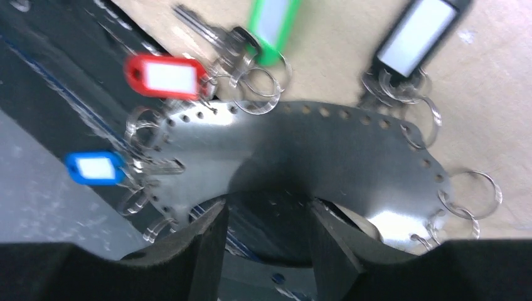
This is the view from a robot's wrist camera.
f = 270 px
Find the real distance, not the image one, between the red-tagged key at pixel (161, 76) and the green-tagged key at pixel (274, 12). [cm] Round it. Spell it out. Answer: seven centimetres
Tell me how wide the red-tagged key at pixel (161, 76) is. [cm] Round it. Spell it out. Answer: two centimetres
What is the distance between the camera and the blue-tagged key at pixel (95, 167)? [cm] Round it. Spell it out. Answer: eighteen centimetres
